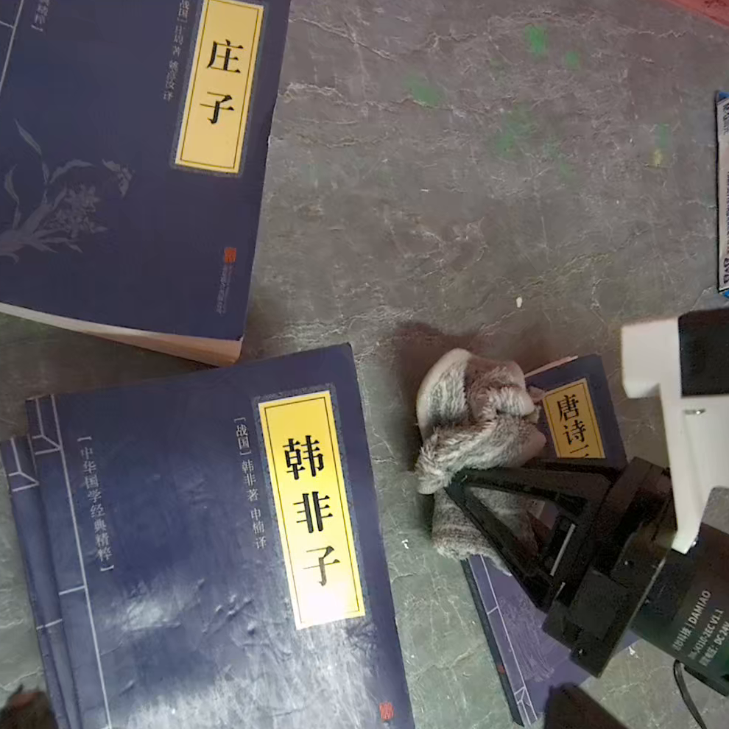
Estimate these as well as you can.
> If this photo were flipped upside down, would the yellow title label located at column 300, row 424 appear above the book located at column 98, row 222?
yes
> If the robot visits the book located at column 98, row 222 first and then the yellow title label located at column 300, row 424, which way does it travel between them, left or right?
right
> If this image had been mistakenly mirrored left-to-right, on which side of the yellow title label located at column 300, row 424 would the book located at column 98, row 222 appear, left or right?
right
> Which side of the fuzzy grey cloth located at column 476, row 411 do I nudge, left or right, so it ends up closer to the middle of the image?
right
